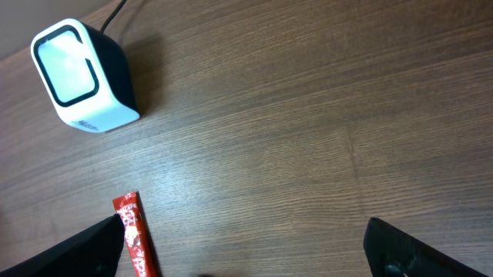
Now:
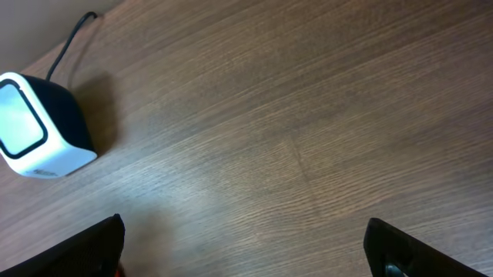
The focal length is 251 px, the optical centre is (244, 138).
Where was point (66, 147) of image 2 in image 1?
[114, 103]
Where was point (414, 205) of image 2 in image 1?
[474, 221]
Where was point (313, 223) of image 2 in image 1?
[356, 221]
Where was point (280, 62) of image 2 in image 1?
[348, 48]
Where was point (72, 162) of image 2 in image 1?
[115, 119]
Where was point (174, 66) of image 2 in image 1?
[231, 37]
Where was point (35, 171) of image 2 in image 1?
[80, 123]
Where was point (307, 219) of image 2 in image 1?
[350, 216]
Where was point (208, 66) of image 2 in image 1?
[268, 42]
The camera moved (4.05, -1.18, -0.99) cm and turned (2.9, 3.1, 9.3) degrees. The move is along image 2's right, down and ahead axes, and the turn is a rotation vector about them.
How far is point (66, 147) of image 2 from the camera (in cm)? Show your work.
In image 1: (114, 103)
Lens distortion: small
Without the rotation = (114, 103) rotated by (-2.9, -3.1, -9.3) degrees = (94, 138)
Parallax in x = 94 - 66 = 28 px
Pixels from centre = 94 - 244 = -150 px
Depth = (focal length * move right - pixels from centre * move ahead) / parallax = (251 * 4.05 - (-150) * (-0.99)) / 28 = (1016.55 - 148.5) / 28 = 868.05 / 28 = 31.0 cm
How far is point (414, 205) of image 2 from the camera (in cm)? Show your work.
In image 1: (474, 221)
Lens distortion: small
Without the rotation = (474, 221) rotated by (-2.9, -3.1, -9.3) degrees = (464, 195)
Parallax in x = 464 - 414 = 50 px
Pixels from centre = 464 - 244 = 220 px
Depth = (focal length * move right - pixels from centre * move ahead) / parallax = (251 * 4.05 - 220 * (-0.99)) / 50 = (1016.55 - (-217.8)) / 50 = 1234.35 / 50 = 24.7 cm
